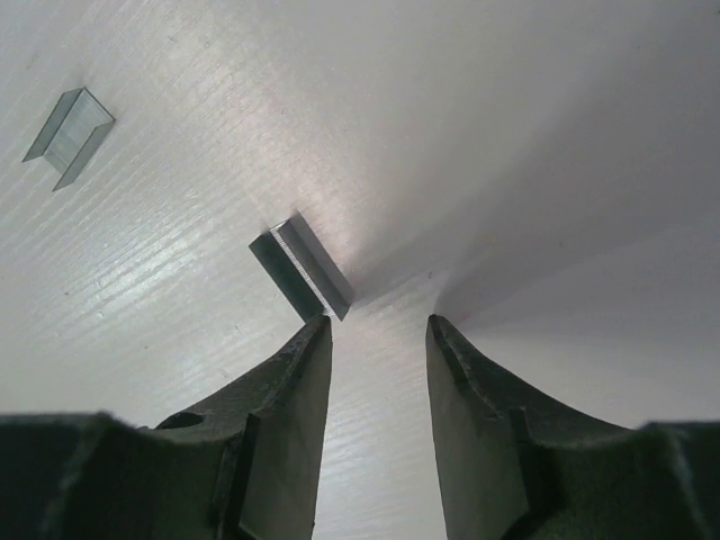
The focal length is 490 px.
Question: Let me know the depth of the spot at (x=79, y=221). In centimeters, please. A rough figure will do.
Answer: 17

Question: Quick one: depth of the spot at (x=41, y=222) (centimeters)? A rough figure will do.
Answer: 18

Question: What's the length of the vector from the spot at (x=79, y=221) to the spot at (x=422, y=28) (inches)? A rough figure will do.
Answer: 5

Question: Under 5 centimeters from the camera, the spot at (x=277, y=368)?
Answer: no

